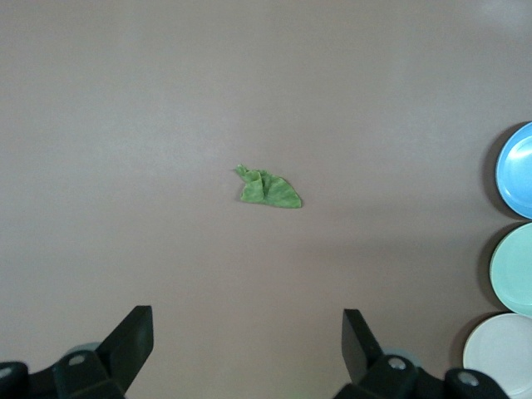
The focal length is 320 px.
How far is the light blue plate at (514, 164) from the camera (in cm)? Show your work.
True size ≈ 14.9 cm
Edge pixels: (513, 134), (513, 210)
Size in pixels = 210 - 134 = 76 px
Depth = focal length × true size / size in pixels = 320 × 14.9 / 76 = 62.7 cm
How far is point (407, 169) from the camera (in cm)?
64.2
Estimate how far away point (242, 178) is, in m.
0.64
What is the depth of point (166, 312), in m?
0.67
